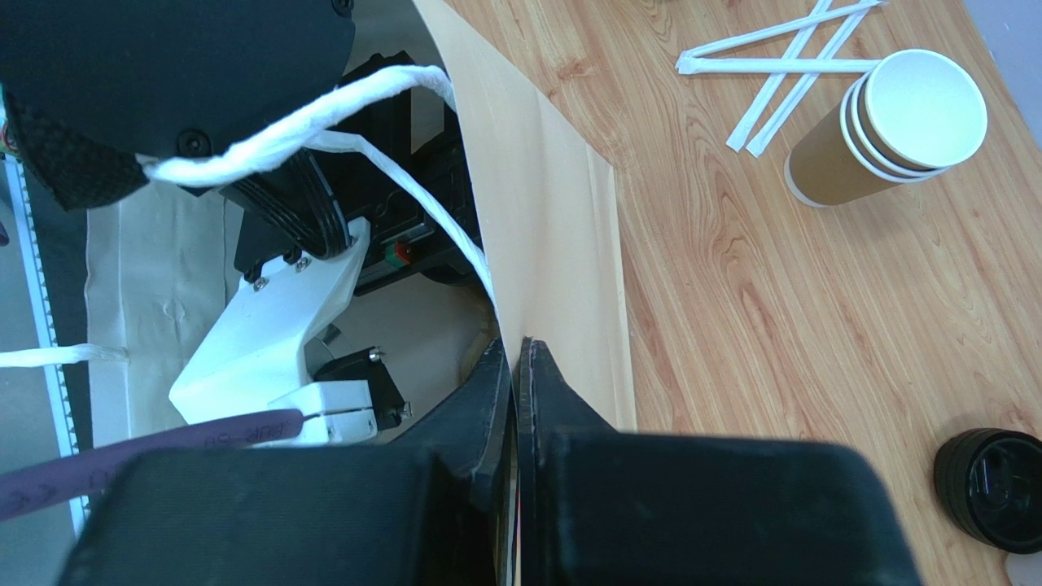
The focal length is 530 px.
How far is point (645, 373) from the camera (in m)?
0.420
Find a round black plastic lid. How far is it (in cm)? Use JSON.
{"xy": [993, 488], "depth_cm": 40.5}
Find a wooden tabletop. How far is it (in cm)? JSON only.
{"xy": [733, 317], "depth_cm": 43.7}
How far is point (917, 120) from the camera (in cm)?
35.5
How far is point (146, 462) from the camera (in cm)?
3.4
